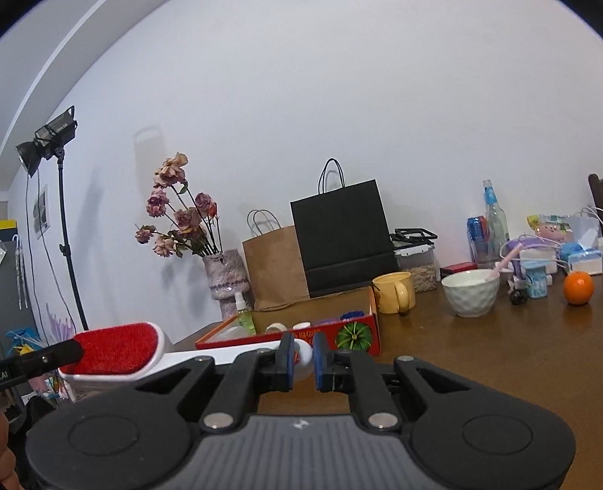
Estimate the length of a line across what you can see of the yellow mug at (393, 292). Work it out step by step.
Physical span ≈ 9.0 cm
Opposite edges: (375, 296), (414, 289)
Apparent span = √((414 − 375)² + (296 − 289)²) = 40 px
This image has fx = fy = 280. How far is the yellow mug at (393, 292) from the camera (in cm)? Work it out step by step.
Depth = focal length × physical span / apparent span = 280 × 9.0 / 40 = 63.0 cm
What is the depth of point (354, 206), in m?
0.73
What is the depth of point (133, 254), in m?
1.14
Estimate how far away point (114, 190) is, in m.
1.13
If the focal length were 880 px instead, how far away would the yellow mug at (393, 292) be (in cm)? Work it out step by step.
Depth = focal length × physical span / apparent span = 880 × 9.0 / 40 = 198.0 cm
